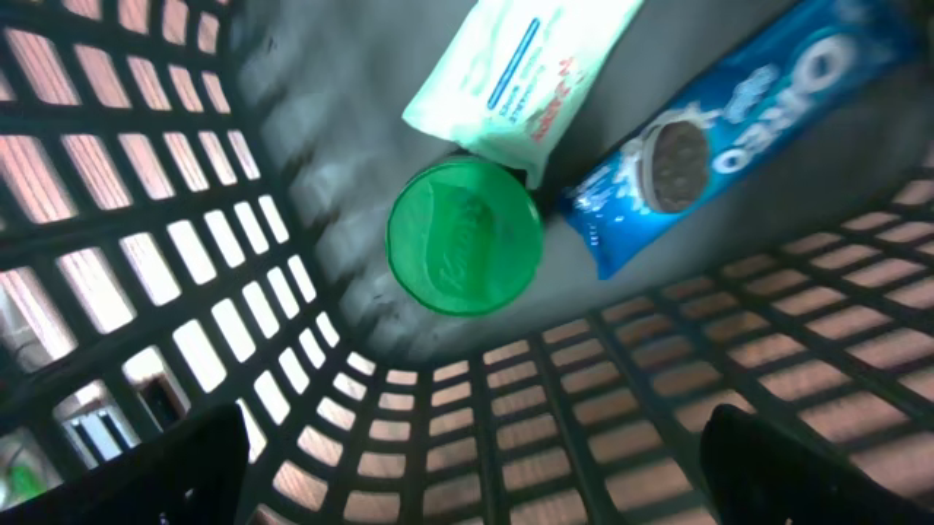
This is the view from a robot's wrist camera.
> Homework: in the wrist camera image, how far above or below the gripper axis is the blue packet near (838, 41)?
(a) 69 millimetres up
(b) 69 millimetres down
a
> How much should the claw move across and up or down to aim at the green lid near (464, 223)?
2 millimetres left / 1 millimetre up
> Does reaching the blue packet near (838, 41) mean moving the hand left or right?
(a) right
(b) left
a
> So how far away from us is the blue packet near (838, 41) in this picture?
(a) 172 millimetres
(b) 242 millimetres
b
